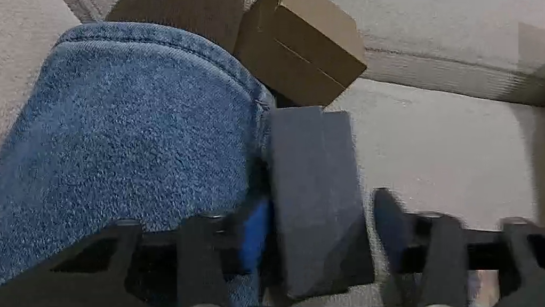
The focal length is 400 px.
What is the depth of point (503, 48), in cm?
28.9
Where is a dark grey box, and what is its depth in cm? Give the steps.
Position in the image: (316, 174)
Edges: (308, 107), (329, 295)
Span in pixels = sqrt((329 - 308)^2 + (295 - 107)^2) = 189 px
True span: about 6.6 cm
Distance = focal length * true span / span in pixels = 400 * 6.6 / 189 = 14.0 cm
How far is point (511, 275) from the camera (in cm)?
7.3
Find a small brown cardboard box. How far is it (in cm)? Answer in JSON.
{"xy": [306, 35], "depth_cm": 18.0}
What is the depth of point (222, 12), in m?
0.22
